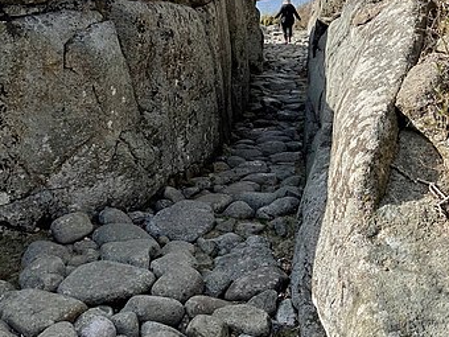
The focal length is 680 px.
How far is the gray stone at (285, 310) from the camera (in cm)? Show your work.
Edge pixels: (287, 298), (287, 326)
Physical size ≈ 19.7 cm
Apparent size = 326 − 298 = 28 px
Depth = focal length × physical size / apparent size = 680 × 19.7 / 28 = 478.4 cm
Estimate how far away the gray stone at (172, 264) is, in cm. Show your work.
Edge pixels: (150, 268), (194, 257)
Physical size ≈ 35.6 cm
Apparent size = √((194 − 150)² + (268 − 257)²) = 45 px
Depth = focal length × physical size / apparent size = 680 × 35.6 / 45 = 538.0 cm
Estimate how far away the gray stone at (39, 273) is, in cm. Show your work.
Edge pixels: (19, 273), (65, 273)
Physical size ≈ 35.2 cm
Apparent size = 65 − 19 = 46 px
Depth = focal length × physical size / apparent size = 680 × 35.2 / 46 = 520.3 cm
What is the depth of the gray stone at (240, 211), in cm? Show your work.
Edge pixels: (227, 207), (254, 214)
Physical size ≈ 26.9 cm
Apparent size = √((254 − 227)² + (214 − 207)²) = 28 px
Depth = focal length × physical size / apparent size = 680 × 26.9 / 28 = 653.3 cm
